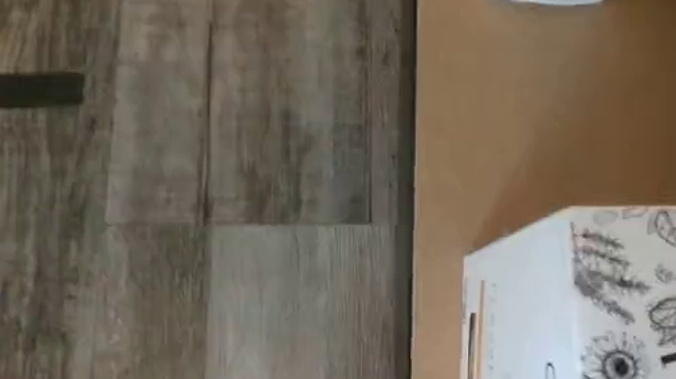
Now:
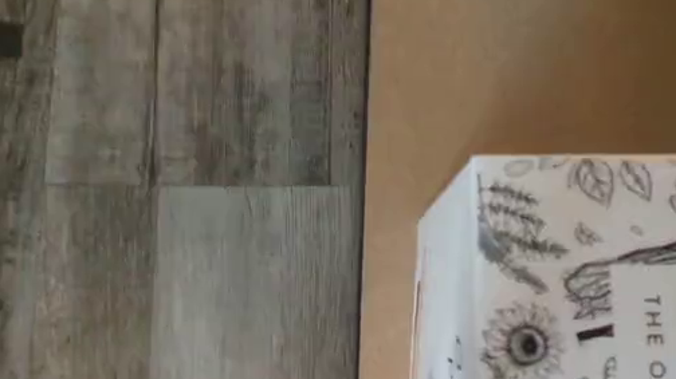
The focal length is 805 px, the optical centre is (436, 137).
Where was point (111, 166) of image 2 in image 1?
[168, 207]
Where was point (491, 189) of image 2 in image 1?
[583, 235]
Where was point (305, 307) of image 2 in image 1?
[349, 338]
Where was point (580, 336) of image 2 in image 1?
[663, 360]
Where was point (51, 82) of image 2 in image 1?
[111, 127]
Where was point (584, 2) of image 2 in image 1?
[610, 54]
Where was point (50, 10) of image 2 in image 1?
[109, 60]
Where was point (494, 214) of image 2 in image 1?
[587, 257]
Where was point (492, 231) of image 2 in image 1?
[586, 270]
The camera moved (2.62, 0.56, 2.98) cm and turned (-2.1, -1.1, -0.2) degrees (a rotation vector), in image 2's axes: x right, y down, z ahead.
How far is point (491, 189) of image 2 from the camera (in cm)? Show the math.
Match in image 1: (583, 235)
Lens distortion: small
With the camera's turn undone = (583, 235) rotated by (2.1, 1.1, 0.2) degrees = (598, 206)
Shift in x = 598 - 491 = 107 px
Pixels from centre = 598 - 436 = 162 px
Depth = (focal length * move right - pixels from centre * move ahead) / shift = (805 * 2.62 - 162 * 2.98) / 107 = (2109.1 - 482.76) / 107 = 1626.34 / 107 = 15.2 cm
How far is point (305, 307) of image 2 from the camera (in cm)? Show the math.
Match in image 1: (349, 338)
Lens distortion: small
With the camera's turn undone = (349, 338) rotated by (2.1, 1.1, 0.2) degrees = (365, 306)
Shift in x = 365 - 305 = 60 px
Pixels from centre = 365 - 436 = -71 px
Depth = (focal length * move right - pixels from centre * move ahead) / shift = (805 * 2.62 - (-71) * 2.98) / 60 = (2109.1 - (-211.58)) / 60 = 2320.68 / 60 = 38.7 cm
